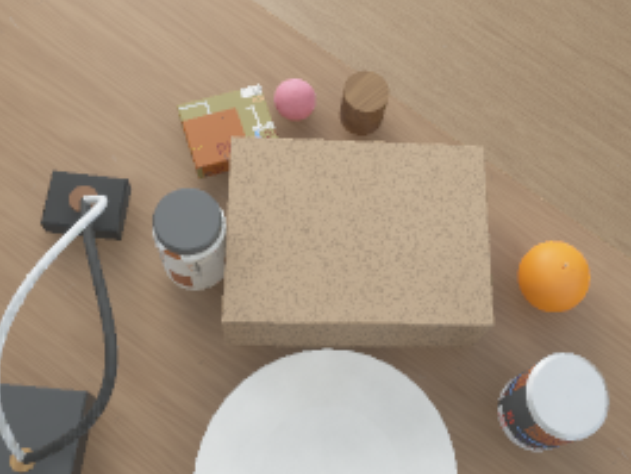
Please give distance of the jar at 191,237 from the box at 355,244. I need it in cm. Number only.
14.3
Tell me how far into the scene the box at 355,244 sits, measured from the camera. I need it in cm. Number only.
80.1
I need to know which of point 184,32 and the jar at 191,237 is farther from the camera.
point 184,32
Tell me the distance from the viewpoint to point 548,439. I need it in cm. Number only.
76.6
Does the camera see point 246,217 from a shorter distance than point 151,86?
Yes
Need depth of point 334,432 from the camera. I need it in cm. Number only.
84.2
